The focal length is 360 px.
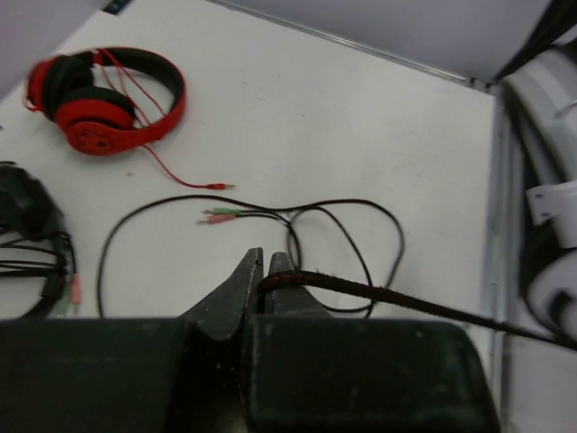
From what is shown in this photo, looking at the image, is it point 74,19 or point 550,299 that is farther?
point 74,19

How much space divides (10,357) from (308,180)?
474mm

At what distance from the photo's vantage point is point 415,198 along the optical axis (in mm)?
510

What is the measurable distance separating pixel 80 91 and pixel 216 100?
189mm

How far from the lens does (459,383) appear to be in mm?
31

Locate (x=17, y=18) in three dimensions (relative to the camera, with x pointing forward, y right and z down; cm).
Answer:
(46.9, -36.0, -26.3)

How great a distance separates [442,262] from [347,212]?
13.7cm

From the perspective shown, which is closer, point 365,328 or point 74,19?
point 365,328

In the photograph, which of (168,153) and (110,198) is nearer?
(110,198)

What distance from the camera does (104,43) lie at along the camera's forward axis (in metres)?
0.567

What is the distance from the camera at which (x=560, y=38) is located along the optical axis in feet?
0.742

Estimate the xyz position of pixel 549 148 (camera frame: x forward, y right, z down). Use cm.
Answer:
(19.1, 13.8, -3.6)

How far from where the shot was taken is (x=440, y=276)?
459mm

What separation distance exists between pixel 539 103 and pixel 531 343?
35.2 centimetres

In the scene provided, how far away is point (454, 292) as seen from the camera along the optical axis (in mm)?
451

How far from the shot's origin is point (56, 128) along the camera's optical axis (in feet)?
1.578

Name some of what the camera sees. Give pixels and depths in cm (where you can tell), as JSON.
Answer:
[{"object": "black cable", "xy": [380, 294]}, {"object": "all-black headphones", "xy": [24, 205], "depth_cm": 35.7}]

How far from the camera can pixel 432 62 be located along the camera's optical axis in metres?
0.688
